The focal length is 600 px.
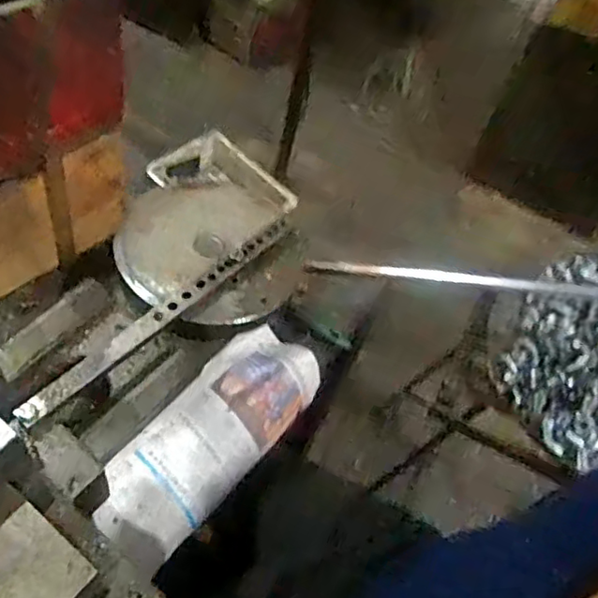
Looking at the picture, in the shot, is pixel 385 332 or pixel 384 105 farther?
pixel 384 105

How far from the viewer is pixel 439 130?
234.1 cm

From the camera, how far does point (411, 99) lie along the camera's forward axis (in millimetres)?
2341

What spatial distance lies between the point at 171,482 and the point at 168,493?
0.038 ft

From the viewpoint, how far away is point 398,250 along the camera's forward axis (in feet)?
7.171

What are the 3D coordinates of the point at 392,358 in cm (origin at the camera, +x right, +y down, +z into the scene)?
(22.5, 15.6, 158.9)

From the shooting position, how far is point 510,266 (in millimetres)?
2143

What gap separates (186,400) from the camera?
620 millimetres

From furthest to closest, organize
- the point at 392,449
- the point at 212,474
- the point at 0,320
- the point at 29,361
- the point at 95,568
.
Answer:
the point at 392,449 > the point at 0,320 > the point at 212,474 > the point at 29,361 > the point at 95,568

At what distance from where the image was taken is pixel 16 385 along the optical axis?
0.526 metres

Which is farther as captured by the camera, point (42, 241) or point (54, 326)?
point (42, 241)

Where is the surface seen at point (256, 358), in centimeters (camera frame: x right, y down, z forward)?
(-5.0, 6.8, 67.4)

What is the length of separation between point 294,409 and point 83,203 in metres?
0.352

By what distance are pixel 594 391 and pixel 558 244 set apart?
1.480 m

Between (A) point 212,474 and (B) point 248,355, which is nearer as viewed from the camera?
(A) point 212,474

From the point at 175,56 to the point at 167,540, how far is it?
2.271 m

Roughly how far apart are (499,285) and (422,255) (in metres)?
1.508

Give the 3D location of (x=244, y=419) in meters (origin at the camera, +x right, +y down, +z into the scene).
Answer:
(-0.060, 0.129, 0.632)

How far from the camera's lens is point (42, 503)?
41.7cm

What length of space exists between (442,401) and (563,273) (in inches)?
9.87

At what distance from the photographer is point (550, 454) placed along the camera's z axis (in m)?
0.769

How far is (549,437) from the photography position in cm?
76.6

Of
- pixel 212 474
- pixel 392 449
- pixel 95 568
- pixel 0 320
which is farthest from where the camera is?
pixel 392 449
